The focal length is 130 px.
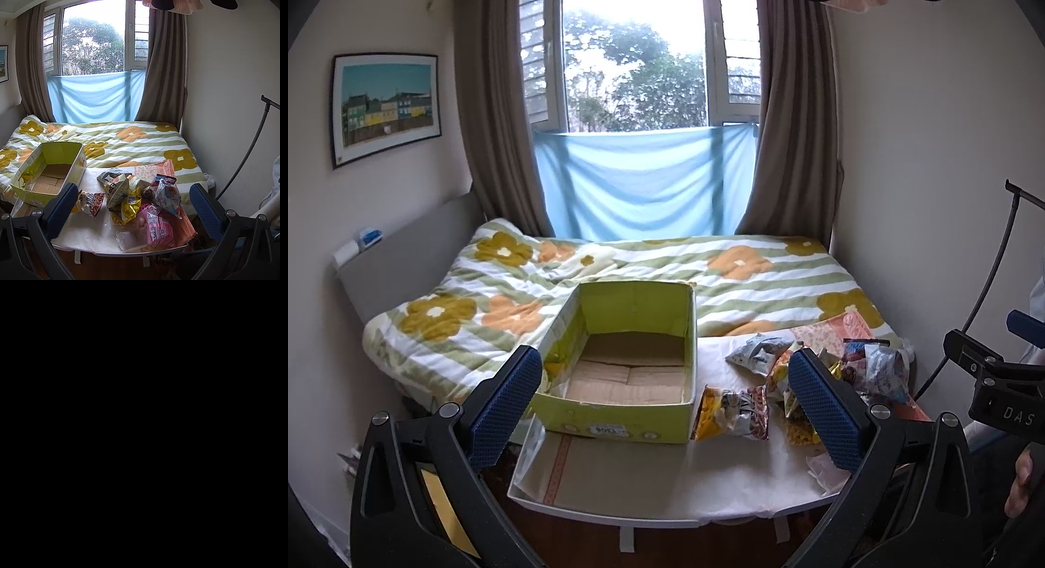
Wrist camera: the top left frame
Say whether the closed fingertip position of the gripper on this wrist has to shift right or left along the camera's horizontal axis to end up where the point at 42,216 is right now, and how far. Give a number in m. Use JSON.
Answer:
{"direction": "left", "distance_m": 0.058}

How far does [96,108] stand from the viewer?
1.743 metres

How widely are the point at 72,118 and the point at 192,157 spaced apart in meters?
1.653

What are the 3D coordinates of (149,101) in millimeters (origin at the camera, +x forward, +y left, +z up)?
(1612, -125, 479)

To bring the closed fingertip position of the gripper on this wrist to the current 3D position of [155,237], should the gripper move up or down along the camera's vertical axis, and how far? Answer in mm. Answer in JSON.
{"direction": "down", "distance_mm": 217}

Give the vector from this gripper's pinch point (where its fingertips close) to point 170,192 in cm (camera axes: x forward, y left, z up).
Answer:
(23.4, -9.9, -11.1)

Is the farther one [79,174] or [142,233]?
[79,174]

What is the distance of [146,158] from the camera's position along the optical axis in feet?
3.343

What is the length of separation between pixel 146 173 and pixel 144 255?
15.32 inches

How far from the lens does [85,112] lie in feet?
5.710

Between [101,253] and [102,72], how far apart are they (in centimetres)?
186.5

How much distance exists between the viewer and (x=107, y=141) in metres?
1.224

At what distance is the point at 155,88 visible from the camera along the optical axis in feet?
5.060

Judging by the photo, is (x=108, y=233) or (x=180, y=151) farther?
(x=180, y=151)

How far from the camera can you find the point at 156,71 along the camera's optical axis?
1432mm

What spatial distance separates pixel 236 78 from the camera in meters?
0.639

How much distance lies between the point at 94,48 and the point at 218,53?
150.1 centimetres

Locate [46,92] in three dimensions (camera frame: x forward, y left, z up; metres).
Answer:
(1.403, 1.274, 0.680)

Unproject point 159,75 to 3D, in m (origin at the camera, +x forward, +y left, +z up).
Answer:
(1.466, -0.240, 0.781)

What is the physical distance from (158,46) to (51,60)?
1493mm

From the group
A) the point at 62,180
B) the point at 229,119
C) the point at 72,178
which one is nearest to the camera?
the point at 72,178

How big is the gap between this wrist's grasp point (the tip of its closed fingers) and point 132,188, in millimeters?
367

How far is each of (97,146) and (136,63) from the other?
120.4 centimetres

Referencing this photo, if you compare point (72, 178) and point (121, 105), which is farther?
point (121, 105)

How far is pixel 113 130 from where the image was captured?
138.7 centimetres

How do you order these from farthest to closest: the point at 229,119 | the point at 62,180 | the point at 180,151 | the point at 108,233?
1. the point at 180,151
2. the point at 229,119
3. the point at 62,180
4. the point at 108,233

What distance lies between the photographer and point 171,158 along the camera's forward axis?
102.8 cm
